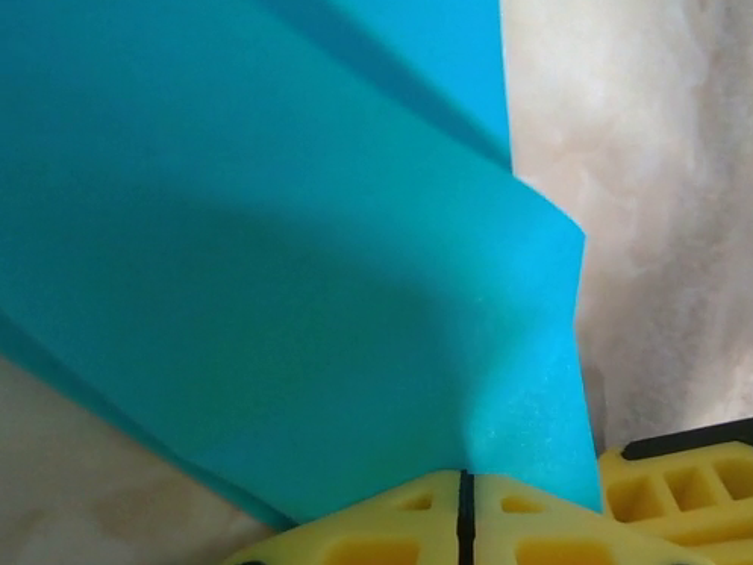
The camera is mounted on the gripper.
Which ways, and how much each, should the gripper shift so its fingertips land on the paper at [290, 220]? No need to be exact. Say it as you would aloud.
Left by two centimetres, up by five centimetres and back by one centimetre

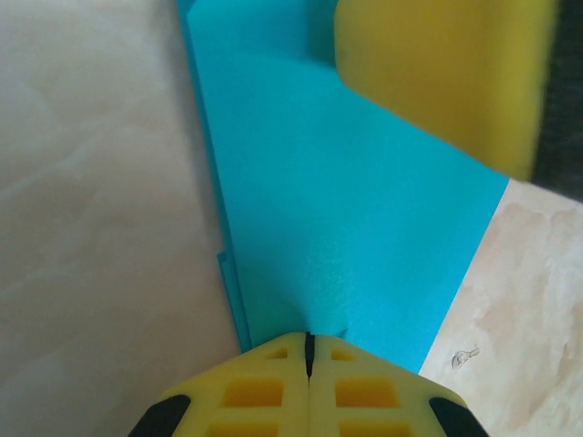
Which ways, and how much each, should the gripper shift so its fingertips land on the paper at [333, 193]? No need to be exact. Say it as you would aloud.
Right by one centimetre, up by four centimetres and forward by one centimetre

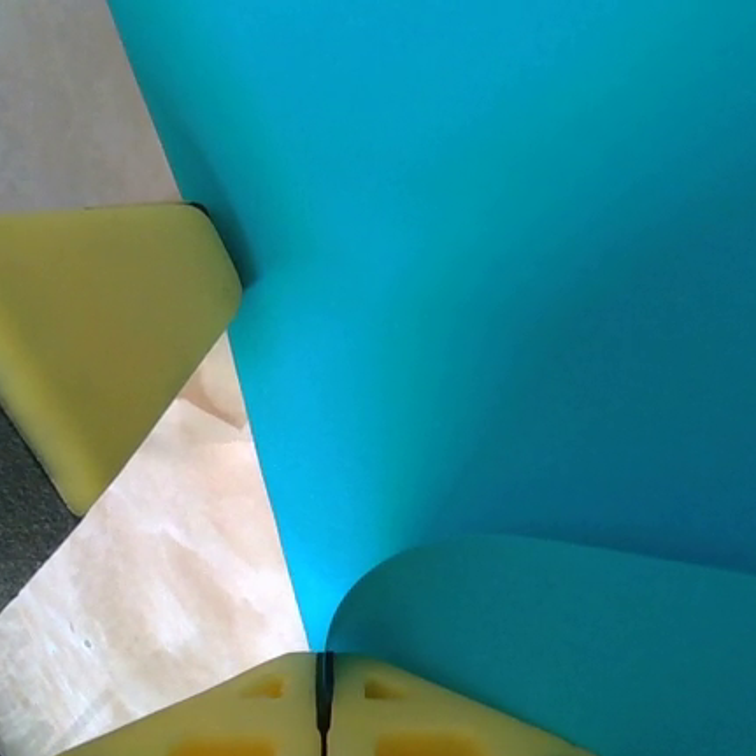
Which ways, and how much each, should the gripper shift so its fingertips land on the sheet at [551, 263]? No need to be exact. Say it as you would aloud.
Right by two centimetres, up by six centimetres and back by zero centimetres

